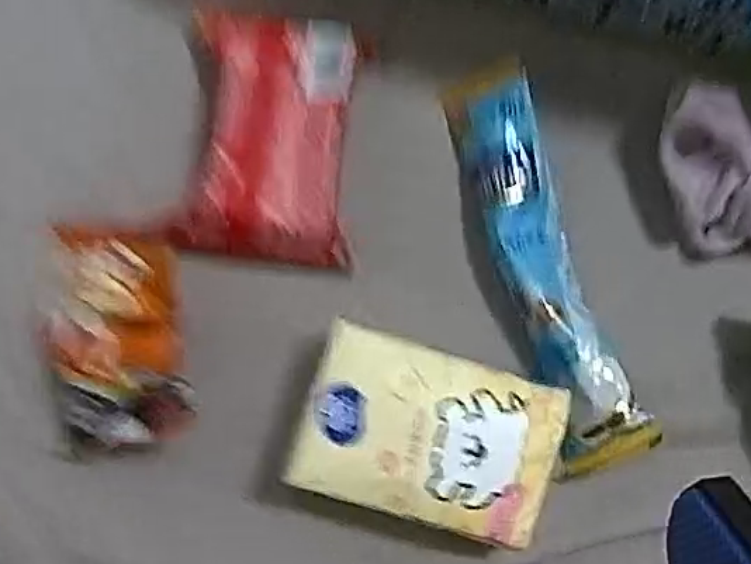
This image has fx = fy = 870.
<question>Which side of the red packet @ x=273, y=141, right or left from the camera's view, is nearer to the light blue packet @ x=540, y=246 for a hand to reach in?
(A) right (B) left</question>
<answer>(A)</answer>
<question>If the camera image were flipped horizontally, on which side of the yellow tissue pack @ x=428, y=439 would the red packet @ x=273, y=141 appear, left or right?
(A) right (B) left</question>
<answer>(A)</answer>
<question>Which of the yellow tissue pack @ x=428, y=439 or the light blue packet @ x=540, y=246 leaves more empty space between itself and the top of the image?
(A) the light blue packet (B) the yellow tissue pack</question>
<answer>(B)</answer>
